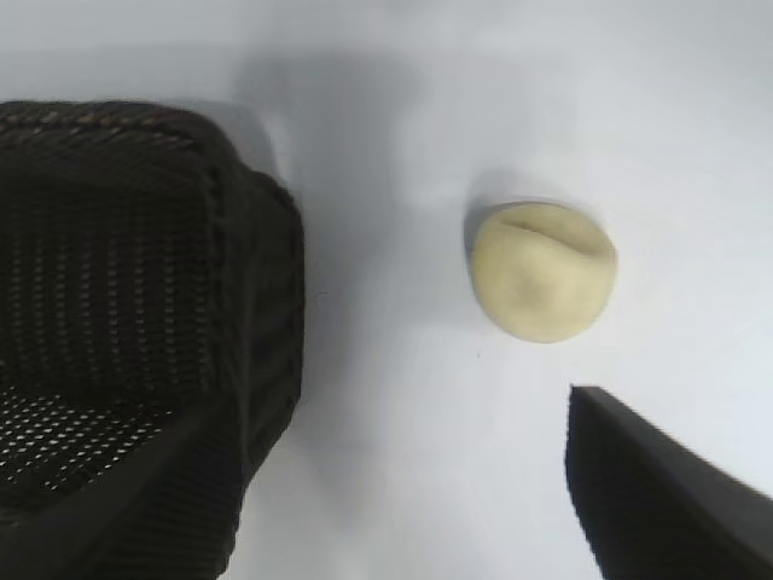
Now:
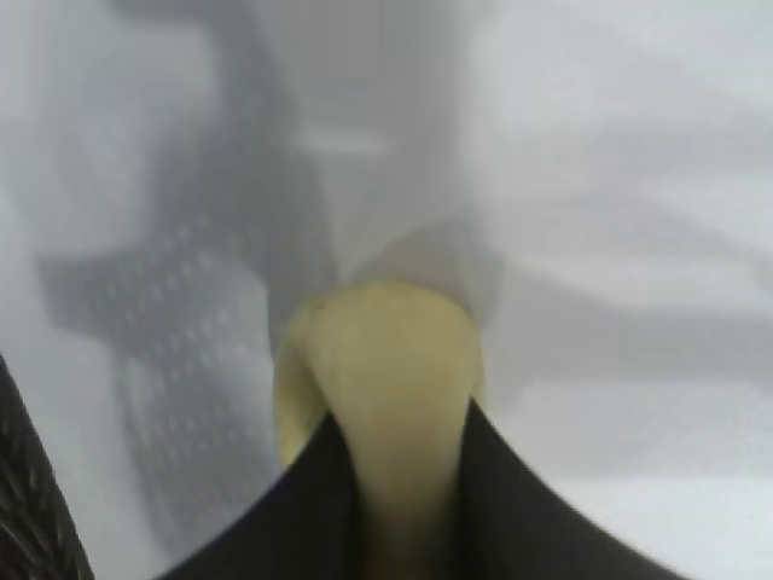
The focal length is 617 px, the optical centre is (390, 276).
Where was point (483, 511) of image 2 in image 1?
on the gripper
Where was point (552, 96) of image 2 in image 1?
[643, 139]
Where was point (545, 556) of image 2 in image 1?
on the gripper
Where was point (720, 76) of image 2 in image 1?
[719, 142]
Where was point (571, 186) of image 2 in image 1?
[645, 181]
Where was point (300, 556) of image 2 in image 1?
on the gripper
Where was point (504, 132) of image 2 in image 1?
[617, 151]
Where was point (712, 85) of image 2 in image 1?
[714, 145]
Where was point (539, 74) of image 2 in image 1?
[639, 128]
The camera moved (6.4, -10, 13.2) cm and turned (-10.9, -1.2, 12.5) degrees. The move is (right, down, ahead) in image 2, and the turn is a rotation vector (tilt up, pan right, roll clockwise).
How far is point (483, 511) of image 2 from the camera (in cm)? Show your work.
In image 1: it moves with the camera, so can't triangulate
Depth by eye ≈ 7.7 cm
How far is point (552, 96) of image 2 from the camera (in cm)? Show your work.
In image 1: (643, 139)
Lens distortion: small
Corrected for the turn = (643, 139) rotated by (10.9, 1.2, -12.5) degrees = (625, -51)
Disparity in y = -51 − 96 = -147 px
Pixels from centre = -51 − 276 = -327 px
Depth = (focal length × move down − pixels from centre × move ahead) ÷ disparity = (617 × (-10) − (-327) × 13.2) ÷ (-147) = (-6170 − (-4316.4)) ÷ (-147) = -1853.6 ÷ (-147) = 12.6 cm
